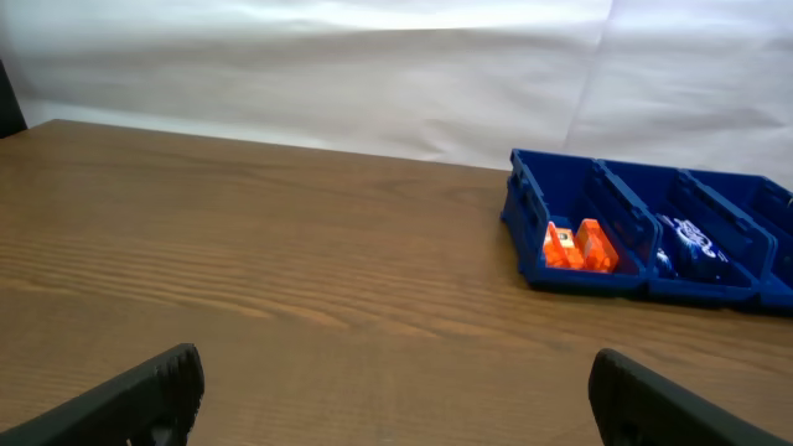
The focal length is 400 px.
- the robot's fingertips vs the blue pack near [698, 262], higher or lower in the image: Lower.
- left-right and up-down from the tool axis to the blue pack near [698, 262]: 0.266 m to the right, 0.118 m down.
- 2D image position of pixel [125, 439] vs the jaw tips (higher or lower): Lower.
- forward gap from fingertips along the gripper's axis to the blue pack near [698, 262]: 0.255 m.
